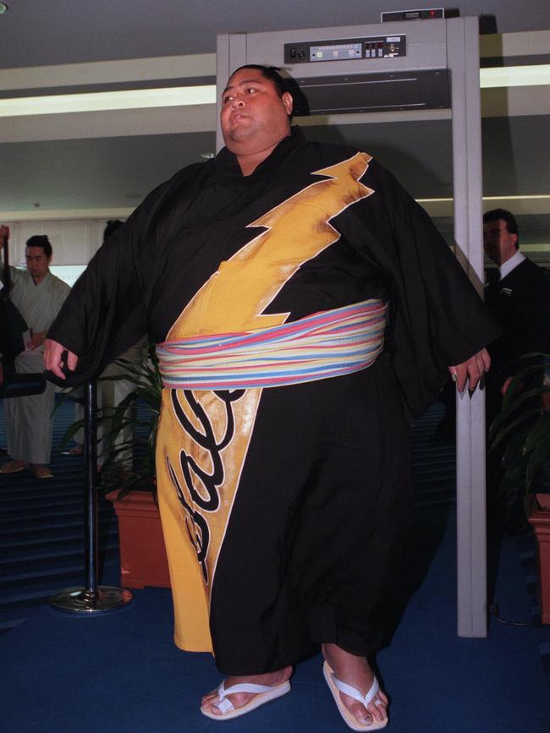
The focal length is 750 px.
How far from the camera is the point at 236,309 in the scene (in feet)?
4.80

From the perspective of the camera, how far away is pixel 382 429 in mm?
1529

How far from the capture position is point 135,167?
791cm

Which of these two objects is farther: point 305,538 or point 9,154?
point 9,154

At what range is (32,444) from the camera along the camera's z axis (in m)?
4.23

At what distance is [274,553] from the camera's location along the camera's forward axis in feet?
4.79

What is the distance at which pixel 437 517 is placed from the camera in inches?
132

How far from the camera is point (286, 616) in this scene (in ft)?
4.86

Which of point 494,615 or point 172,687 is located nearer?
point 172,687

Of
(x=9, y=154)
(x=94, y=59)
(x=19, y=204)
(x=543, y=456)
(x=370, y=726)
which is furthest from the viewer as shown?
(x=19, y=204)

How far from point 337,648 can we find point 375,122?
4.52 feet

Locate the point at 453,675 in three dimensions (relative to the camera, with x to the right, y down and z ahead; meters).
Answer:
(0.41, 0.71, 1.73)

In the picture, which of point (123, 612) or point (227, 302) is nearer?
point (227, 302)

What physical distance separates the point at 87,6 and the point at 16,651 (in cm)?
301

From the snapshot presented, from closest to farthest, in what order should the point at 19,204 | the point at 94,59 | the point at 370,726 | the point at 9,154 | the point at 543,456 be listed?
the point at 370,726, the point at 543,456, the point at 94,59, the point at 9,154, the point at 19,204

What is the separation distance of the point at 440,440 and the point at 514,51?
107 inches

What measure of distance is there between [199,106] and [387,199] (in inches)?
194

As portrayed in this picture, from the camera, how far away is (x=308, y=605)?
5.05 feet

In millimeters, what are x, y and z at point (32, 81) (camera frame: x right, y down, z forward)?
(-1756, -2065, 5465)

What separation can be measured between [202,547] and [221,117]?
93cm

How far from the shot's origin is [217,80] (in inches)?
80.4

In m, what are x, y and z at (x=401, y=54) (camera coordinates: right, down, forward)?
(0.33, -0.82, 1.98)

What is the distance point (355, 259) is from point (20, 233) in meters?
10.7
